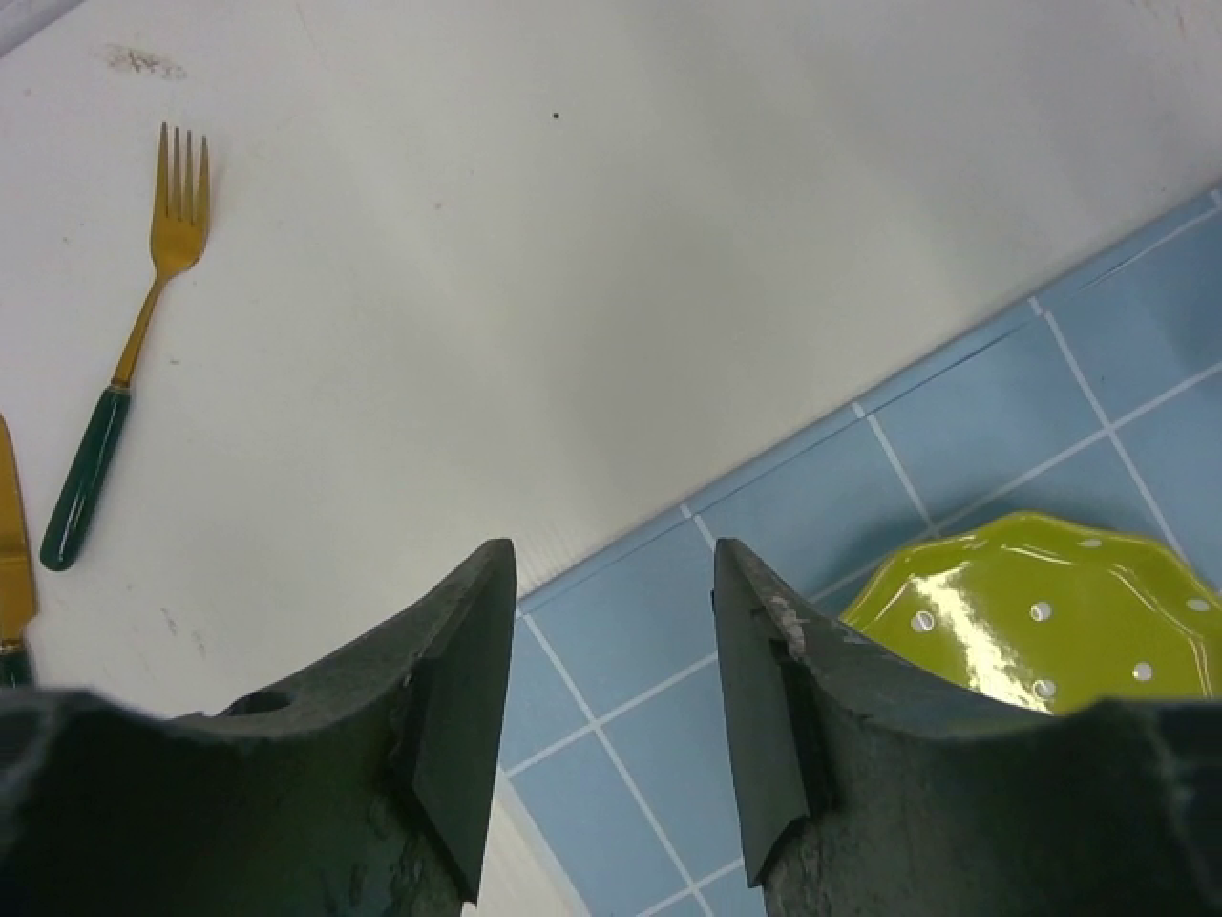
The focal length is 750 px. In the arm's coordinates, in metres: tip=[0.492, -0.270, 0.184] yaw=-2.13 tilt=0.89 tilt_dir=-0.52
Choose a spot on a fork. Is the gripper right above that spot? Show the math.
Fork: at (180, 201)
Going straight down, the gripper lands at: (634, 506)
Error right in the picture ≈ -0.190 m
Error up in the picture ≈ 0.130 m
Picture right, in the arm's axes = (cos(yaw), sin(yaw)) = (cos(-2.13), sin(-2.13)) = (-0.531, -0.848)
Picture up, in the arm's axes = (-sin(yaw), cos(yaw)) = (0.848, -0.531)
Move = error right × picture right + error up × picture up = -0.190 × (-0.531, -0.848) + 0.130 × (0.848, -0.531) = (0.211, 0.092) m
New position = tip + move = (0.492, -0.270) + (0.211, 0.092) = (0.703, -0.178) m
Length of the move = √(0.211² + 0.092²) = 0.230 m
Lined up (within 0.02 m)? 0.230 ≥ 0.02, so no
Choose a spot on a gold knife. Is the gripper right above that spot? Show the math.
Gold knife: at (14, 549)
Going straight down, the gripper lands at: (634, 506)
Error right in the picture ≈ -0.267 m
Error up in the picture ≈ -0.018 m
Picture right, in the arm's axes = (cos(yaw), sin(yaw)) = (cos(-2.13), sin(-2.13)) = (-0.531, -0.848)
Picture up, in the arm's axes = (-sin(yaw), cos(yaw)) = (0.848, -0.531)
Move = error right × picture right + error up × picture up = -0.267 × (-0.531, -0.848) + (-0.018) × (0.848, -0.531) = (0.127, 0.236) m
New position = tip + move = (0.492, -0.270) + (0.127, 0.236) = (0.619, -0.034) m
Length of the move = √(0.127² + 0.236²) = 0.268 m
Lined up (within 0.02 m)? 0.268 ≥ 0.02, so no
